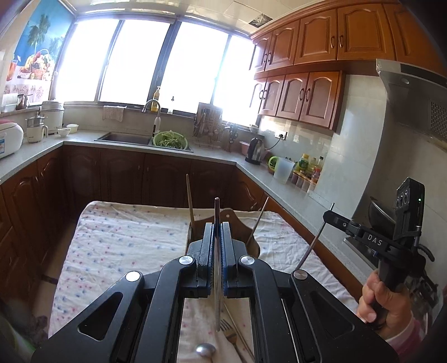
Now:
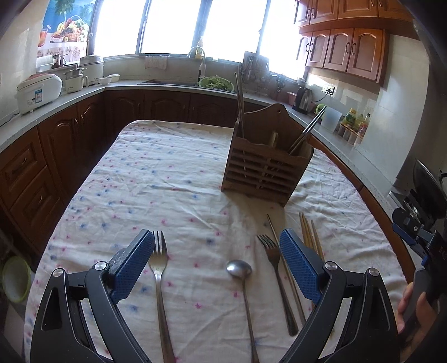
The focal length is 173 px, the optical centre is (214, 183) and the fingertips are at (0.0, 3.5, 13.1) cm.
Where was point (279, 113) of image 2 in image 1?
[228, 216]
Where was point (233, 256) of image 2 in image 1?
[200, 341]
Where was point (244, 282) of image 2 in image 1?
[211, 359]
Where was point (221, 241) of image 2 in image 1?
[188, 331]
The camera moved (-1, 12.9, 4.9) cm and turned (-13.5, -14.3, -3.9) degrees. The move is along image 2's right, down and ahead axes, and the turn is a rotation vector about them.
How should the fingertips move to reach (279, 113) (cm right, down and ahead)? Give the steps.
Same point in image 1: (228, 216)
Lens distortion: too large to triangulate
Depth ≈ 29.8 cm
Right of the camera ≈ 12.5 cm
Down from the camera ≈ -13.5 cm
Offset = (right, down, depth) − fingertips = (12.5, -13.5, 29.8) − (0.0, 3.5, 13.1) = (12.5, -17.0, 16.7) cm
Between the fingers? no
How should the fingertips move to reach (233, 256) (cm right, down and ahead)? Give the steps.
Same point in image 1: (200, 341)
Lens distortion: too large to triangulate
Depth ≈ 23.3 cm
Right of the camera ≈ 2.7 cm
Down from the camera ≈ 10.6 cm
Offset = (right, down, depth) − fingertips = (2.7, 10.6, 23.3) − (0.0, 3.5, 13.1) = (2.7, 7.1, 10.2) cm
Between the fingers? no
